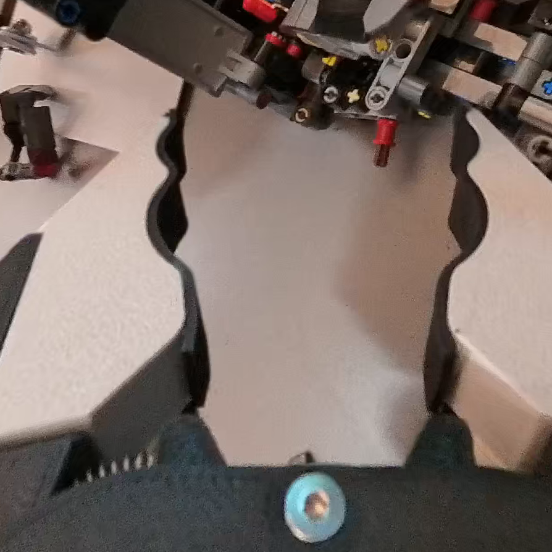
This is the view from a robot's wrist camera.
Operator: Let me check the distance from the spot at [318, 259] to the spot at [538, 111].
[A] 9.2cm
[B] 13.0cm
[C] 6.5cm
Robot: A
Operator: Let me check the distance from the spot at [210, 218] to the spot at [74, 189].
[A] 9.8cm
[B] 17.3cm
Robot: A
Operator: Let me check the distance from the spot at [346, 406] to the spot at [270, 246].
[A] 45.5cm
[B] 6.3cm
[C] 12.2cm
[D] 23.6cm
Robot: B
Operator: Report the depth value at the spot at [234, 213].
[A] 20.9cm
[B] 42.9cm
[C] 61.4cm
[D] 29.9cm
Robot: A
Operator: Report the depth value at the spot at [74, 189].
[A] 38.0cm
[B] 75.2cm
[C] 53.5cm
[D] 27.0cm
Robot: D
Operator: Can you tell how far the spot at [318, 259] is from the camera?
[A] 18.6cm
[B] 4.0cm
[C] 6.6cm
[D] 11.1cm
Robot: A
